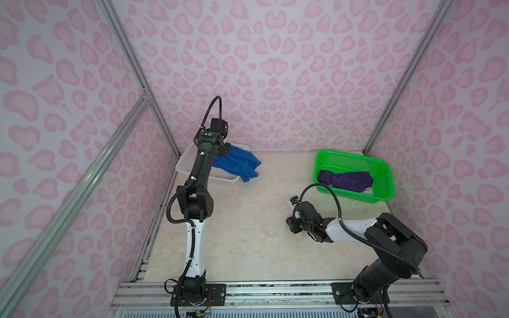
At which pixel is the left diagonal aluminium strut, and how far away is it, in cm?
(140, 104), 88.1 cm
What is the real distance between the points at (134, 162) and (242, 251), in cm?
61.9
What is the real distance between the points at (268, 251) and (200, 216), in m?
0.38
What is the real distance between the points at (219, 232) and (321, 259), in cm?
46.0
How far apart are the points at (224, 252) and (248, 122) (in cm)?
67.5
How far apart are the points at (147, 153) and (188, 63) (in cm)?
47.2
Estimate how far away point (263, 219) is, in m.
0.95
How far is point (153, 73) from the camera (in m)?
0.90
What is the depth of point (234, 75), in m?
0.92
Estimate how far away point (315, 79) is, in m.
0.93
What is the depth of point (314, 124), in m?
1.12
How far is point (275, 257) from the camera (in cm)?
84.3
